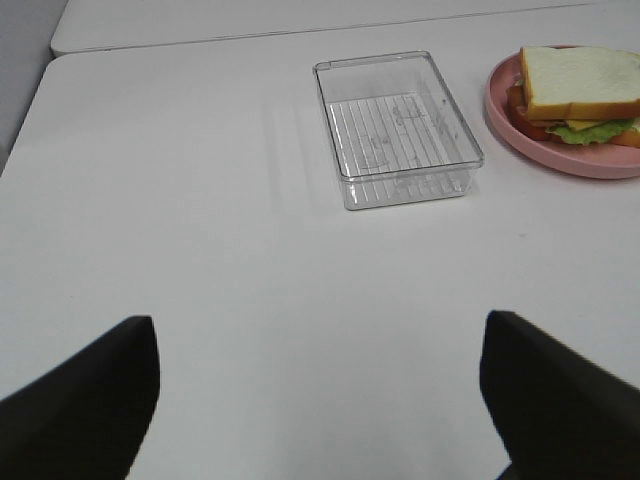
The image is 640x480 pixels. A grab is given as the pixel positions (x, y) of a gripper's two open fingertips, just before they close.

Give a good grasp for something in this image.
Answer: [[415, 111], [462, 104]]

